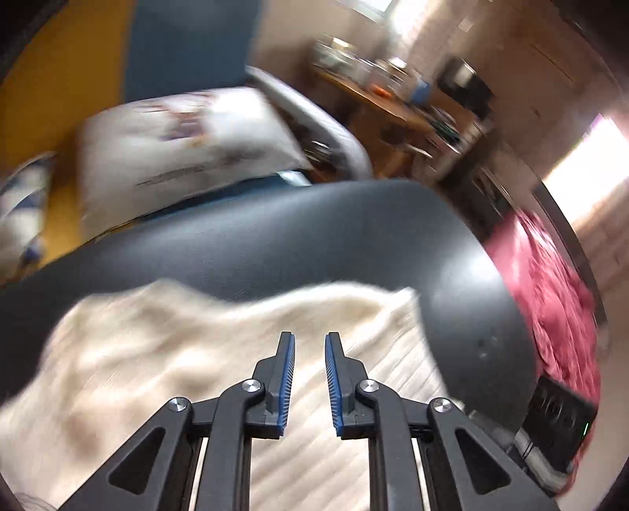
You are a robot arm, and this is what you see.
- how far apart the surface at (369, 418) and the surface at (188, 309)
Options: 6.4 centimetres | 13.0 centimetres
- 13.0 centimetres
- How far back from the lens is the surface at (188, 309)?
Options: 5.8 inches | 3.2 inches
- 5.8 inches
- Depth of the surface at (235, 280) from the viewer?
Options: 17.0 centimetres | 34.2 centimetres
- 17.0 centimetres
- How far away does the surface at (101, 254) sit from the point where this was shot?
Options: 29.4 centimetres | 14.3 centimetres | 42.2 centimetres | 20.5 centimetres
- 14.3 centimetres
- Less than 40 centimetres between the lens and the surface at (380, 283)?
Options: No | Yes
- Yes
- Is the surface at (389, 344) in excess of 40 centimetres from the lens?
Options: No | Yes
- No
